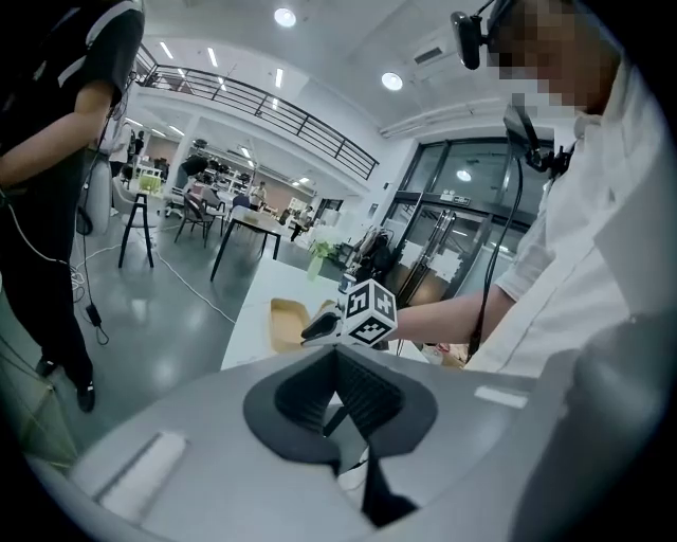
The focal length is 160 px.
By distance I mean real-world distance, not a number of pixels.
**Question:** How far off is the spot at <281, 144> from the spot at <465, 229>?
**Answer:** 4.3 m or so.

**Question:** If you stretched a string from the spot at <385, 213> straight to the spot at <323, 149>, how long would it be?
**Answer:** Roughly 2.2 m.

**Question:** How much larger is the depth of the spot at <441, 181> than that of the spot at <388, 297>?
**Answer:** About 2.4 m.

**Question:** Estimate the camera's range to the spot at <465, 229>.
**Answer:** Depth: 2.2 m.

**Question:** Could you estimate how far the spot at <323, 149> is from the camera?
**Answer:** 3.4 m from the camera.

